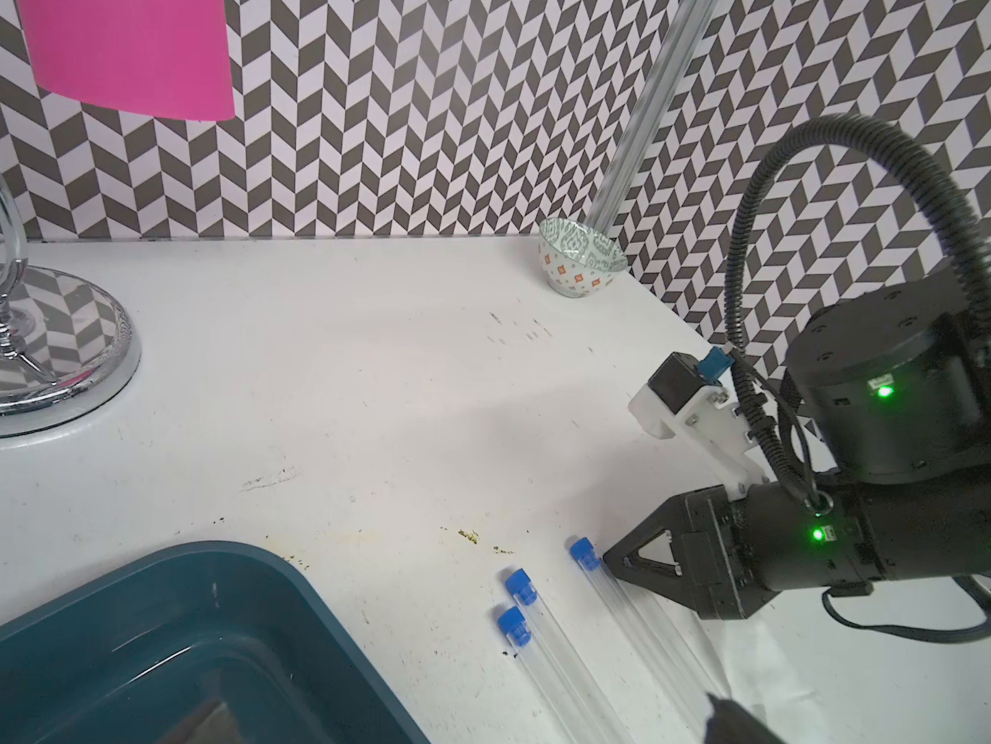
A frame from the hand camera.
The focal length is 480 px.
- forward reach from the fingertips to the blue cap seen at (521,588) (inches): 7
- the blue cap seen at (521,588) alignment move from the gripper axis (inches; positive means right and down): (+2, +5)
